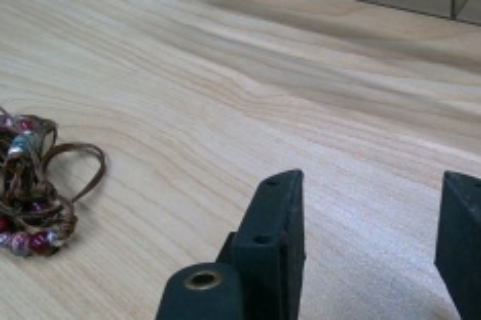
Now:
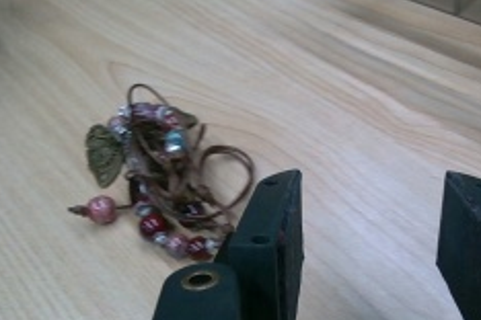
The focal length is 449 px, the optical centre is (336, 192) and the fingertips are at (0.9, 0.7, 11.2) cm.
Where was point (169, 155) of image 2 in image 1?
[8, 157]
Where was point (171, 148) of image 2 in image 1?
[12, 151]
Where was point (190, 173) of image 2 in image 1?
[32, 172]
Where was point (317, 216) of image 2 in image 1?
[167, 194]
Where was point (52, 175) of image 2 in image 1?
out of view
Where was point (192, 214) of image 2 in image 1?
[35, 211]
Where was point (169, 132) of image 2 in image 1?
[15, 137]
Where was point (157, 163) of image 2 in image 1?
[1, 167]
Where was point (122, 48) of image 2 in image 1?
out of view
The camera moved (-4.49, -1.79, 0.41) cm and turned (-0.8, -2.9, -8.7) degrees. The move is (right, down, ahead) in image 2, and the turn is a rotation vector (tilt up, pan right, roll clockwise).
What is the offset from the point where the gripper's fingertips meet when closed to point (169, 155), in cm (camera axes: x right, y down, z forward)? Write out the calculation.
Same point in image 1: (8, 157)
Lens distortion: small
Corrected for the turn = (8, 157) rotated by (0.8, 2.9, 8.7) degrees = (50, 106)
Shift in x = 50 − 169 = -119 px
Pixels from centre = 50 − 336 = -286 px
Depth = (focal length × move right − pixels from centre × move ahead) / shift = (449 × (-4.49) − (-286) × 0.41) / (-119) = (-2016.01 − (-117.26)) / (-119) = -1898.75 / (-119) = 16.0 cm
Right of the camera = (x − centre x) × depth / focal length = (169 − 336) × 16.0 / 449 = -6.0 cm
Down from the camera = (y − centre y) × depth / focal length = (155 − 192) × 16.0 / 449 = -1.3 cm
Offset = (right, down, depth) − fingertips = (-6.0, -1.3, 16.0) − (0.9, 0.7, 11.2) = (-6.9, -2.0, 4.8) cm
Would closing now pinch that exact spot? no
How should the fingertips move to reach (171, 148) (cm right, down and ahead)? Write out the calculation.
Same point in image 1: (12, 151)
Lens distortion: small
Corrected for the turn = (12, 151) rotated by (0.8, 2.9, 8.7) degrees = (55, 101)
Shift in x = 55 − 171 = -116 px
Pixels from centre = 55 − 336 = -281 px
Depth = (focal length × move right − pixels from centre × move ahead) / shift = (449 × (-4.49) − (-281) × 0.41) / (-116) = (-2016.01 − (-115.21)) / (-116) = -1900.8 / (-116) = 16.4 cm
Right of the camera = (x − centre x) × depth / focal length = (171 − 336) × 16.4 / 449 = -6.0 cm
Down from the camera = (y − centre y) × depth / focal length = (148 − 192) × 16.4 / 449 = -1.6 cm
Offset = (right, down, depth) − fingertips = (-6.0, -1.6, 16.4) − (0.9, 0.7, 11.2) = (-6.9, -2.3, 5.2) cm
Would closing now pinch that exact spot? no
